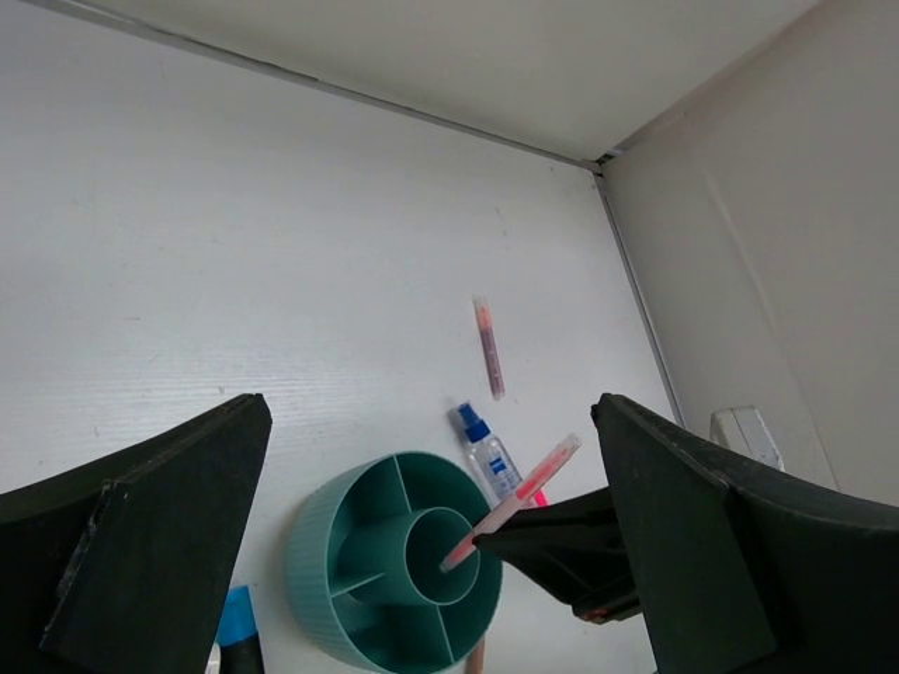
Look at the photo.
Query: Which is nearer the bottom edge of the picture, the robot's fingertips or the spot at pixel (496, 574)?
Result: the spot at pixel (496, 574)
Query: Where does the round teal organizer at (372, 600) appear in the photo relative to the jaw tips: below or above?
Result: below
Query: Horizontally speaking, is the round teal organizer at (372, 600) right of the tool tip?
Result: no
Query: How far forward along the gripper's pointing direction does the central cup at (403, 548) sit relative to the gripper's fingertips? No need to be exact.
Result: roughly 4 cm
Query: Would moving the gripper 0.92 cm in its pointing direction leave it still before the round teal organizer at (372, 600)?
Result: yes
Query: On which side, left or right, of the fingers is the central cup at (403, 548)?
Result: left
